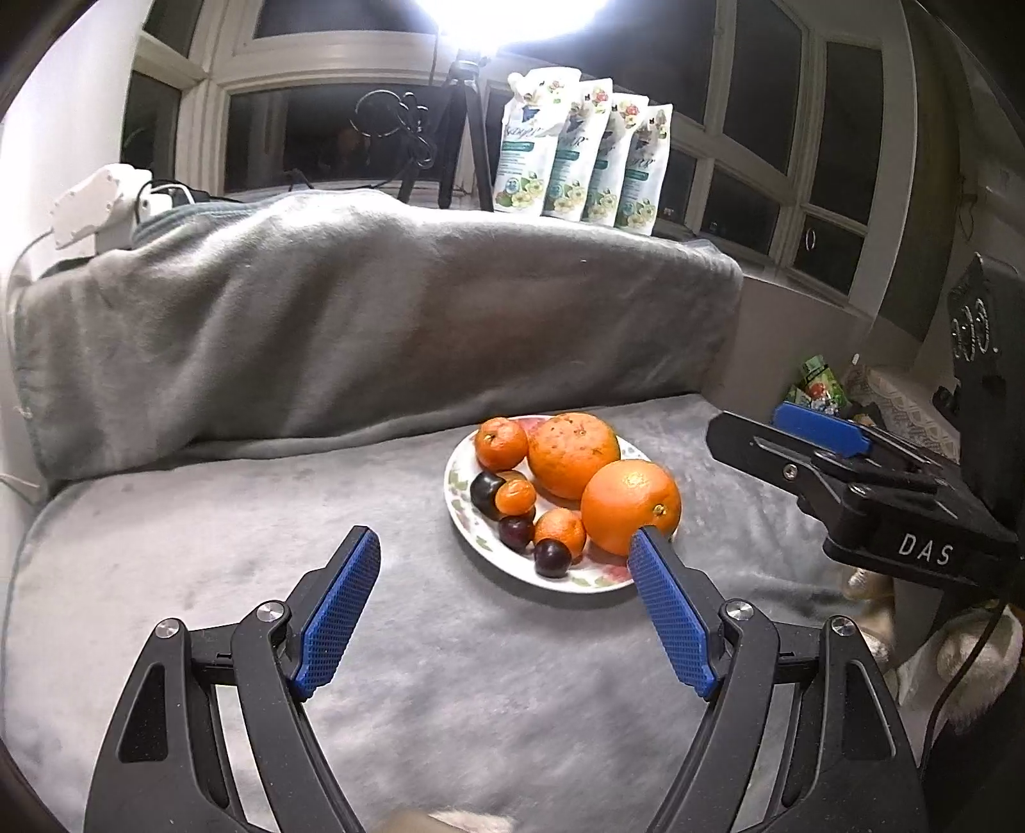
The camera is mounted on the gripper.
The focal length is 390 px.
Image-space vertical direction needed to move the small orange fruit at x=500, y=443 onto the flowered plate at x=599, y=571: up or down?
=> down
Is the width of the small orange fruit at x=500, y=443 under 7cm?
=> yes
As the camera sees it, how much left or right, up or down, and forward or back does the large orange at x=628, y=496 need to travel to get to the flowered plate at x=599, y=571? (in cm)
=> left 1, down 5 and forward 2
